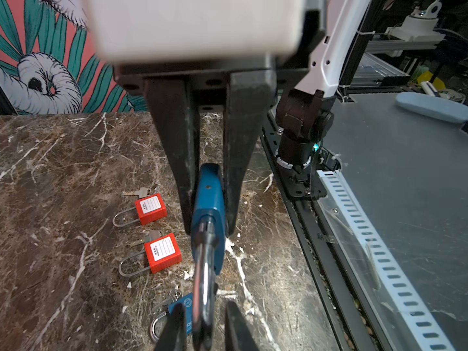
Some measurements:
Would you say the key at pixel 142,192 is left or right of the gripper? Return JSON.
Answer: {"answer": "left"}
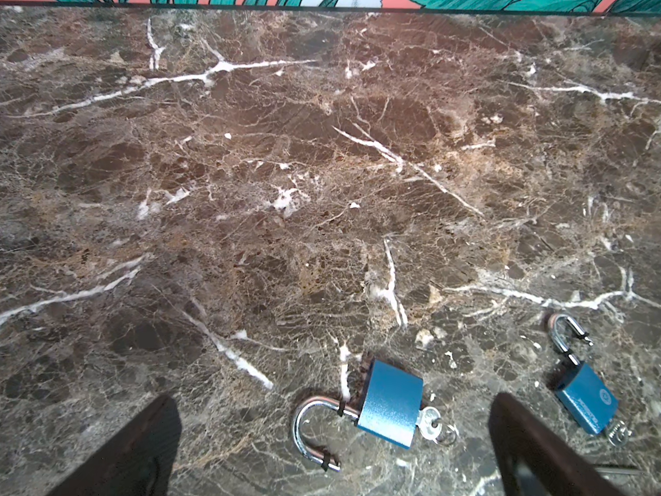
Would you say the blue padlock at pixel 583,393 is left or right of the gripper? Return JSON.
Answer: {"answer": "right"}
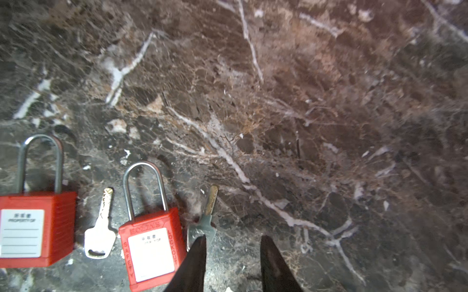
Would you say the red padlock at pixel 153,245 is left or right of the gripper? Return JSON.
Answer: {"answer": "left"}
